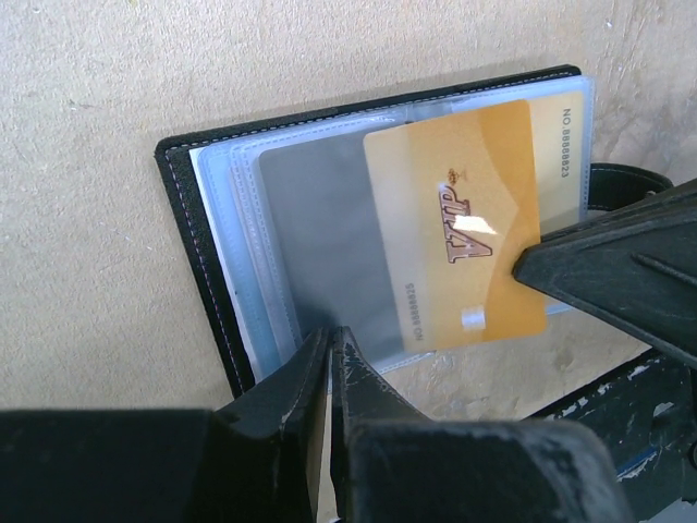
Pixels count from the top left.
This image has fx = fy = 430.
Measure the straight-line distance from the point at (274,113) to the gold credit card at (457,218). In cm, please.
about 7.1 centimetres
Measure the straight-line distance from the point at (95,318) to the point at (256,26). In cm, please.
about 10.5 centimetres
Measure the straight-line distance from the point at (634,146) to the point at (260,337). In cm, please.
about 19.9 centimetres
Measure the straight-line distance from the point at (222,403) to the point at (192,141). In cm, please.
about 9.2 centimetres
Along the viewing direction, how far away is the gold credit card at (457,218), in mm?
about 147 millimetres
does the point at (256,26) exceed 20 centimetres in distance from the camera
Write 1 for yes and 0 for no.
0
